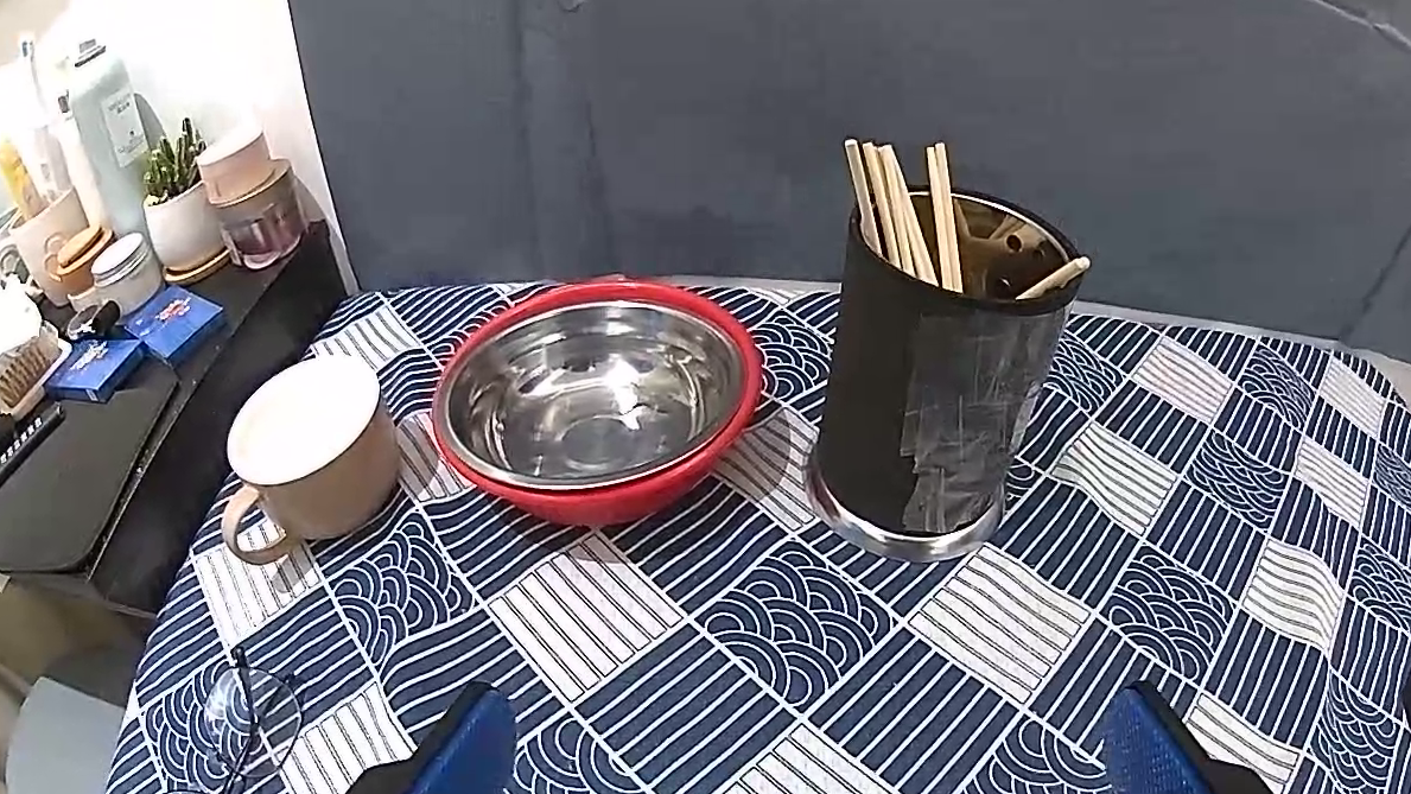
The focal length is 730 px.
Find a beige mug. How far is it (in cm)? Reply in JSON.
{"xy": [310, 446], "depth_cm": 31.4}
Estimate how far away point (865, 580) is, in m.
0.372
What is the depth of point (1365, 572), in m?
0.403
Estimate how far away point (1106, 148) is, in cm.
45.3
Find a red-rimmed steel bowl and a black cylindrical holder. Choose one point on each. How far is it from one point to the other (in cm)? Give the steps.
Red-rimmed steel bowl: pixel (601, 399), depth ≈ 41.7 cm
Black cylindrical holder: pixel (936, 376), depth ≈ 29.9 cm
Gap in the image plane ≈ 17.5 cm
Depth gap = 41.7 − 29.9 = 11.8 cm
Straight-line distance = √(gap in the image plane² + depth gap²) = √(17.5² + 11.8²) = 21.1 cm
